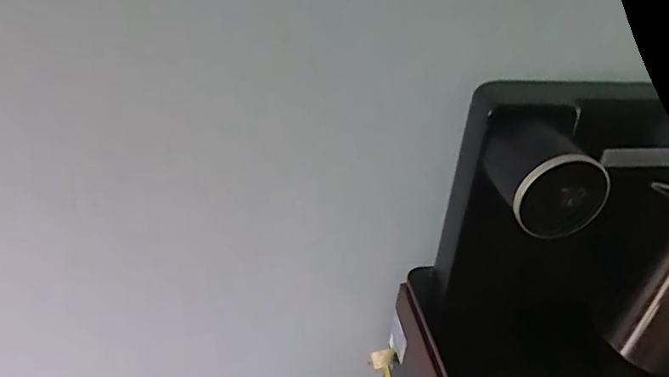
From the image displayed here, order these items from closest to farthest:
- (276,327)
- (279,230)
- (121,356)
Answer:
(279,230)
(121,356)
(276,327)

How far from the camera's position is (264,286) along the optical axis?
2.366ft

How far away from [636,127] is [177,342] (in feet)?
2.111

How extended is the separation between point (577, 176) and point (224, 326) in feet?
1.620

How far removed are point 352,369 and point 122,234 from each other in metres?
0.556

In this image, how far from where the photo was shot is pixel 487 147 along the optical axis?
1.952 ft

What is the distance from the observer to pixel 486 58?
2.027 feet

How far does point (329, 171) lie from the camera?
574 mm

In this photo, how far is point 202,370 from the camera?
790 millimetres

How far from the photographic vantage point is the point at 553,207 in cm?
54.8

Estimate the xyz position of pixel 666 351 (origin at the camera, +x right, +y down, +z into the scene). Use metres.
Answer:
(0.415, 0.205, 0.672)

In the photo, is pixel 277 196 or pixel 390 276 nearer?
pixel 277 196

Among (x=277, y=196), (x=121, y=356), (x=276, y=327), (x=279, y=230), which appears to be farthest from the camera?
(x=276, y=327)

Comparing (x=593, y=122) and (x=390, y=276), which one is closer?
(x=593, y=122)

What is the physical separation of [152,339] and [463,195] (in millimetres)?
445

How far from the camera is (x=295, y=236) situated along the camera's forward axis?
660 mm

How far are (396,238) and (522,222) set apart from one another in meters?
0.241

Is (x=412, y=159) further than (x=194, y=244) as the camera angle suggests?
Yes

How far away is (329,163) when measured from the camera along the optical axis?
55.7 centimetres

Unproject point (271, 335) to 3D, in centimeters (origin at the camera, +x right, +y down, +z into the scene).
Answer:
(-9.5, 22.1, 80.6)

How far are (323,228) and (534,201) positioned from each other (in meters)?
0.256

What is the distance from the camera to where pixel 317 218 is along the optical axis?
0.649 meters

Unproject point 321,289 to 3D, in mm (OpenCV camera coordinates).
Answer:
(-19, 146, 776)
